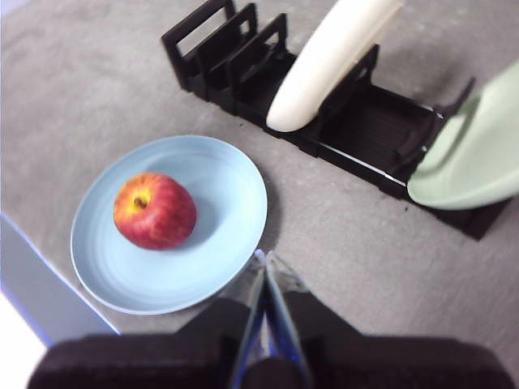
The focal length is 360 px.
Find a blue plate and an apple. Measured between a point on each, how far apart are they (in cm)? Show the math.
Blue plate: at (135, 279), depth ≈ 35.7 cm
Apple: at (154, 208), depth ≈ 32.4 cm
Difference in the image plane ≈ 7.6 cm
Depth difference = 35.7 - 32.4 = 3.3 cm
Total distance = √(difference in the image plane² + depth difference²) = √(7.6² + 3.3²) = 8.3 cm
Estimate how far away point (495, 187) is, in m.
0.23
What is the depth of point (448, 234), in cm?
34.4
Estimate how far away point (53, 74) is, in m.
0.56
